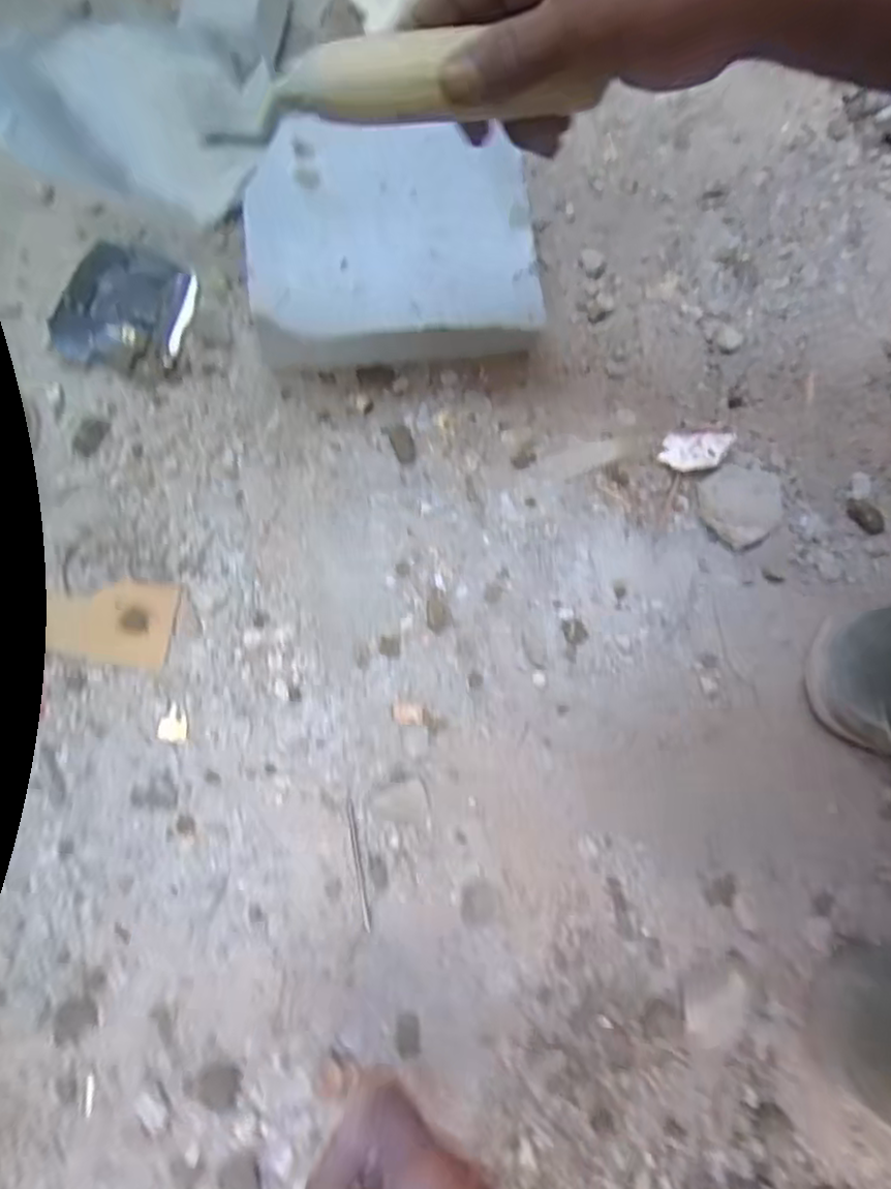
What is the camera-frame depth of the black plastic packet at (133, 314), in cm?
53.5
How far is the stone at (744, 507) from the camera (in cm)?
50.4
